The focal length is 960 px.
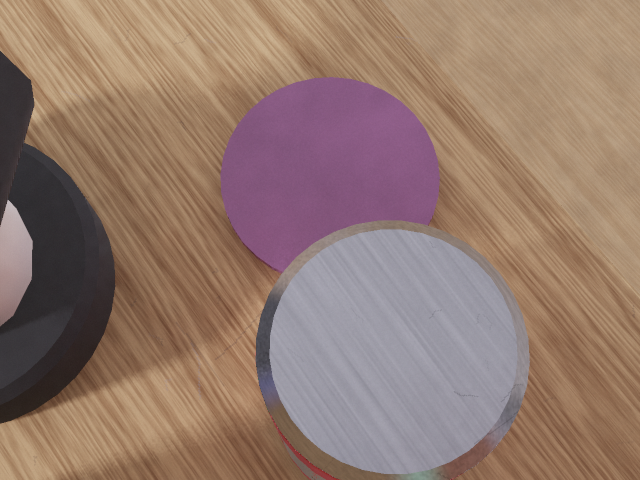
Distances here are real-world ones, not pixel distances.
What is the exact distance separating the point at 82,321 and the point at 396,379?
135 mm

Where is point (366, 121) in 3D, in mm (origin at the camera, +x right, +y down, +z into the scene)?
(19, -48, 391)

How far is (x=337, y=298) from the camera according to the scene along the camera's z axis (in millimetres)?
260

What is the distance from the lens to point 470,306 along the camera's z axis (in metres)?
0.259

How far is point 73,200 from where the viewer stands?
0.350 m

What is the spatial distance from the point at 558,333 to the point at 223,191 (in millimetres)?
142

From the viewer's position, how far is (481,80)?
136.9cm

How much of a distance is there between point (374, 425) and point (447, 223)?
0.484 ft

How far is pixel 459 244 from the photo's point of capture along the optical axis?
0.267 m

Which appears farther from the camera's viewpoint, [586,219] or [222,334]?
[586,219]

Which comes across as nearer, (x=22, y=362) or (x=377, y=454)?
(x=377, y=454)

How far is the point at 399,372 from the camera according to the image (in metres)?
0.254

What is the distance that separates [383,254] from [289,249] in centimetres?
11.5

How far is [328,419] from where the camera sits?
0.251m

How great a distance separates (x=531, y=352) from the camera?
0.367 meters

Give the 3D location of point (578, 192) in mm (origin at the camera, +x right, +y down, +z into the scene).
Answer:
(353, -65, 1317)

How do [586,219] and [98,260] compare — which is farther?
[586,219]
